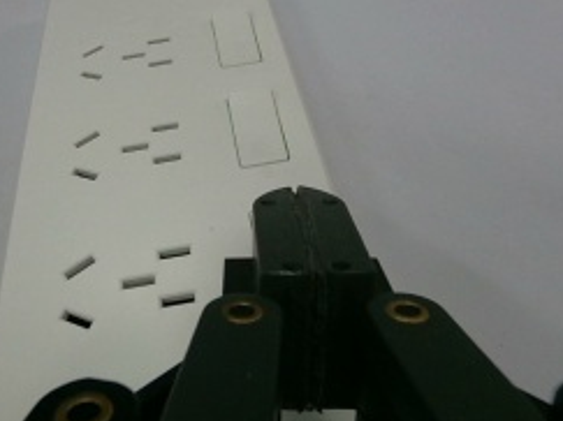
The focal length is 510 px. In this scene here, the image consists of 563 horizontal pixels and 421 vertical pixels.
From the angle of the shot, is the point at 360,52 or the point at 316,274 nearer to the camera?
the point at 316,274

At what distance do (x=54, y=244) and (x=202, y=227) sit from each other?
38 mm

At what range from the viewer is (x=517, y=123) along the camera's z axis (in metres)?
0.174

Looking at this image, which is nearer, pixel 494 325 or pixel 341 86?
pixel 494 325

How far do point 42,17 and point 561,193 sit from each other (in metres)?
0.227

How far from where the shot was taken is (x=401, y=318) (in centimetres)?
7.1

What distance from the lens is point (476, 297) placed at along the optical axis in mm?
137

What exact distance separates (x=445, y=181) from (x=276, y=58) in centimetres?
6.6

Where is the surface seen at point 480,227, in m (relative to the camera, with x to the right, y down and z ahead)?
(0.058, 0.005, 0.150)

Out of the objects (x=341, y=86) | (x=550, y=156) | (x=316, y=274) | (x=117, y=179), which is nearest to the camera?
(x=316, y=274)

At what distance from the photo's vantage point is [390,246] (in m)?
0.147

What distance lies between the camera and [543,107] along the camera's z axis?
179 millimetres

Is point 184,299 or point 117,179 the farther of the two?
point 117,179

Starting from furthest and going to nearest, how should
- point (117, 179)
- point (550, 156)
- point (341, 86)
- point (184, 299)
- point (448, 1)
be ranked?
point (448, 1), point (341, 86), point (550, 156), point (117, 179), point (184, 299)

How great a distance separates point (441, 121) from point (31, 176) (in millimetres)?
133

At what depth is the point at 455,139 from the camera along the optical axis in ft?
0.562

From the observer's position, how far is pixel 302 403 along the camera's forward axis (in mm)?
80

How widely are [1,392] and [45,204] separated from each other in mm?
55

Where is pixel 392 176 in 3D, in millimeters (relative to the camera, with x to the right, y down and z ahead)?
(35, -11, 163)

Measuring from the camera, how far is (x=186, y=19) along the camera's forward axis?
177 millimetres

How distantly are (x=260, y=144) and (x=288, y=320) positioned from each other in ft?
0.234

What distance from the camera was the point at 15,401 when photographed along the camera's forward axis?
81 mm

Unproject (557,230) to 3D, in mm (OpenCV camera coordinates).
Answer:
(78, 6, 148)
